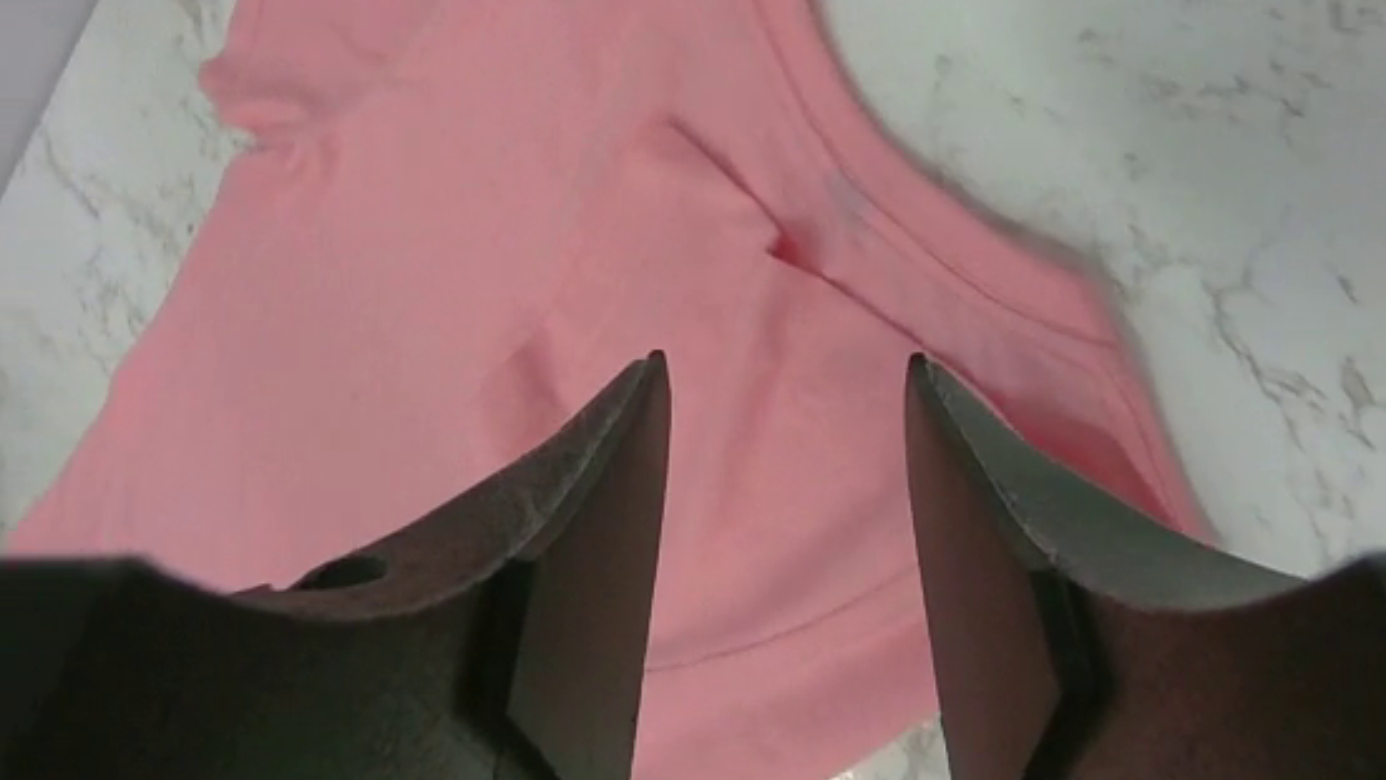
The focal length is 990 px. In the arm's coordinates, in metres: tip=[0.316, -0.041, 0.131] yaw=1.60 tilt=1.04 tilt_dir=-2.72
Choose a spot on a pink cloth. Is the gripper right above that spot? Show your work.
Pink cloth: at (564, 142)
Where the gripper would land: (1048, 355)
Error right in the picture ≈ -0.172 m
Error up in the picture ≈ 0.071 m
Picture right, in the arm's axes = (cos(yaw), sin(yaw)) = (cos(1.60), sin(1.60)) = (-0.029, 1.000)
Picture up, in the arm's axes = (-sin(yaw), cos(yaw)) = (-1.000, -0.029)
Move = error right × picture right + error up × picture up = -0.172 × (-0.029, 1.000) + 0.071 × (-1.000, -0.029) = (-0.066, -0.174) m
Target = tip + move = (0.316, -0.041) + (-0.066, -0.174) = (0.250, -0.215) m
Length of the move = √((-0.066)² + (-0.174)²) = 0.186 m
Lined up (within 0.02 m)? 0.186 ≥ 0.02, so no
